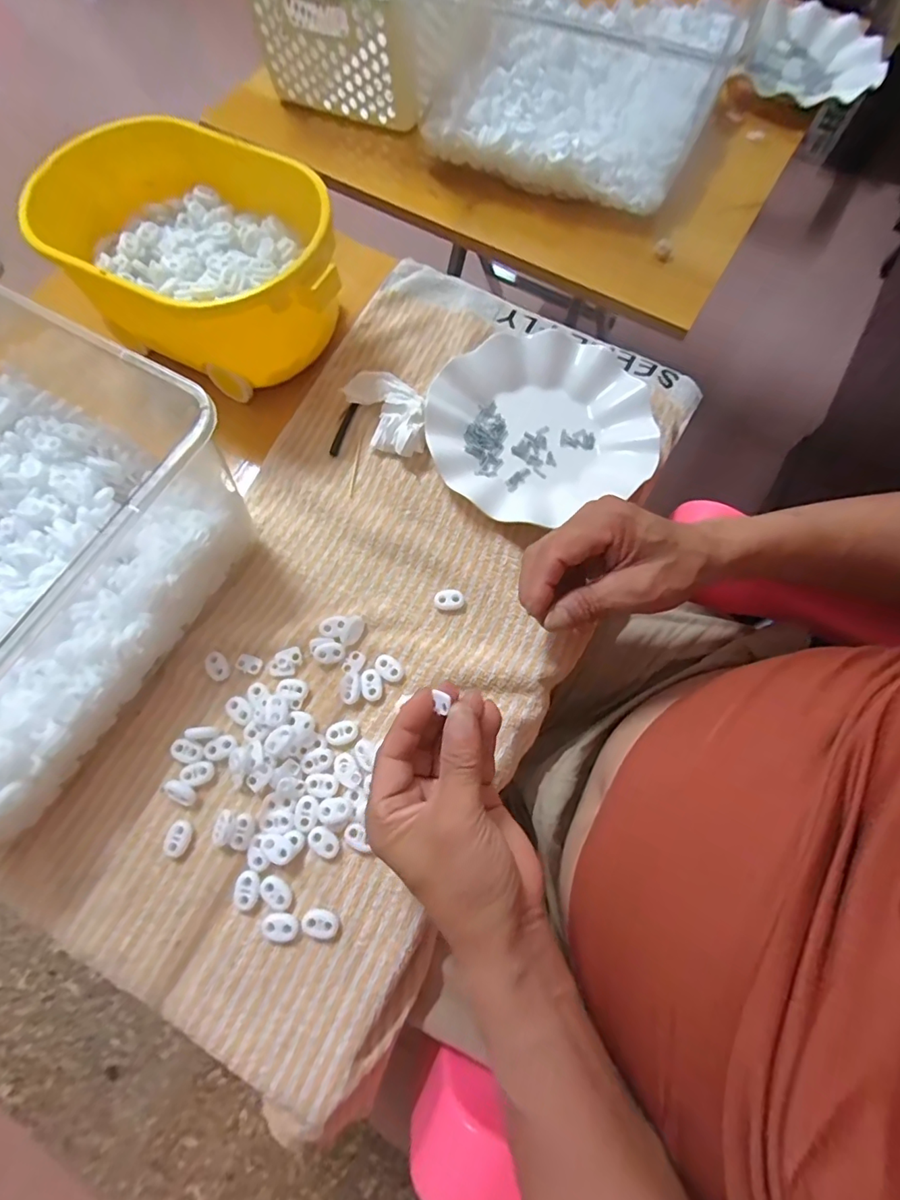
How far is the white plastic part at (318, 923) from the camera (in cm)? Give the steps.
Edges: (300, 925), (340, 925)
Real span ~ 2.5 cm
Apparent span = 340 - 300 = 40 px
Focal length ~ 500 px
Distance = focal length * real span / apparent span = 500 * 2.5 / 40 = 31.2 cm
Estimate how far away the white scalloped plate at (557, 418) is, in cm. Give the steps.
Edges: (423, 429), (659, 429)
Real span ~ 19.8 cm
Apparent span = 659 - 423 = 236 px
Distance = focal length * real span / apparent span = 500 * 19.8 / 236 = 41.9 cm
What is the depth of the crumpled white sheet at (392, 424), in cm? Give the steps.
Edges: (383, 371), (383, 453)
Real span ~ 6.9 cm
Apparent span = 453 - 371 = 82 px
Distance = focal length * real span / apparent span = 500 * 6.9 / 82 = 42.1 cm
